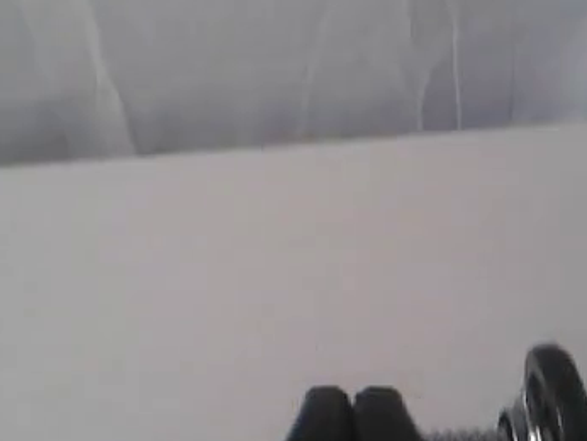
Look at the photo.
(1) depth from camera for the spot at pixel 226,61
I need it in meters.
Solution: 0.747 meters.
(2) Identify the one closer to the camera: the spot at pixel 228,190 or the spot at pixel 462,382.
Solution: The spot at pixel 462,382.
(3) From the camera, how far is the spot at pixel 370,141? I need it in meters.
Solution: 0.787 meters.
(4) At what distance from the camera does the spot at pixel 44,150 appear? I need it in meters.
Solution: 0.806 meters.
